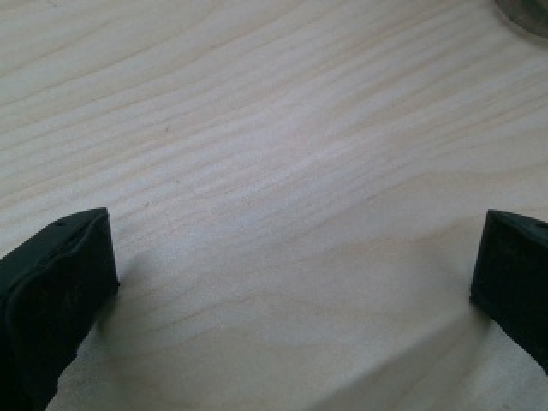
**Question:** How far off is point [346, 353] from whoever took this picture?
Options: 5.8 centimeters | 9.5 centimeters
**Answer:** 9.5 centimeters

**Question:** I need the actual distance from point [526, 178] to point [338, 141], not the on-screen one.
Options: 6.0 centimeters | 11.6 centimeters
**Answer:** 6.0 centimeters

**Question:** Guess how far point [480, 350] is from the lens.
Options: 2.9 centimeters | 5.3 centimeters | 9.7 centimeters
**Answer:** 9.7 centimeters

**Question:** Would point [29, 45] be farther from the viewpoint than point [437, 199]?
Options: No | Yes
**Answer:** Yes

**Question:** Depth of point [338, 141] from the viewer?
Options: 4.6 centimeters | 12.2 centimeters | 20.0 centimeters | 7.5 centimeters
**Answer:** 12.2 centimeters

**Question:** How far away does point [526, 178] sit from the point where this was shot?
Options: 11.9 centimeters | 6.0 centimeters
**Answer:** 11.9 centimeters

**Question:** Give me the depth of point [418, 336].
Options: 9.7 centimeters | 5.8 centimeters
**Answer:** 9.7 centimeters

